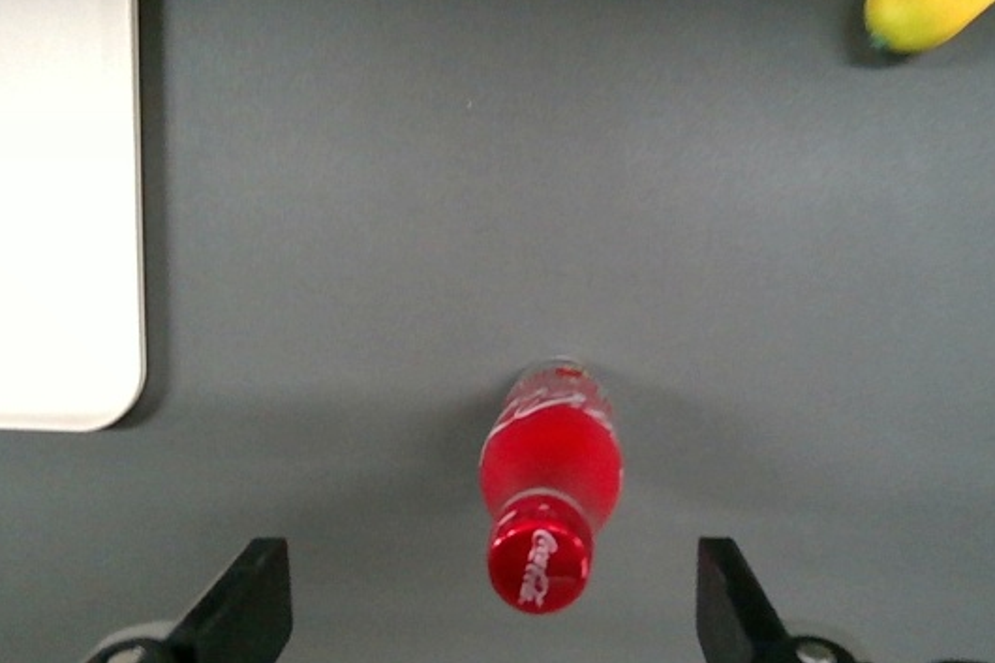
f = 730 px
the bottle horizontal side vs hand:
Right
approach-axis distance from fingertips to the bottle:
7.5 centimeters
